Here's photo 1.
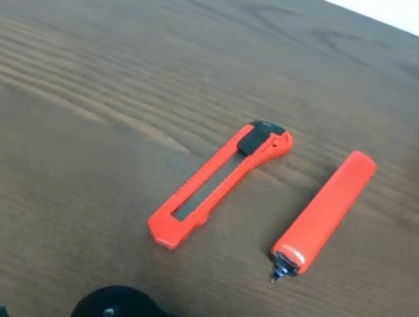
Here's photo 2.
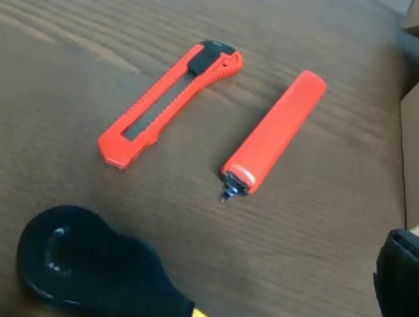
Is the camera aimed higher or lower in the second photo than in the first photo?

lower

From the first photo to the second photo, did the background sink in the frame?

no

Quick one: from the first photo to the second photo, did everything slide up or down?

up

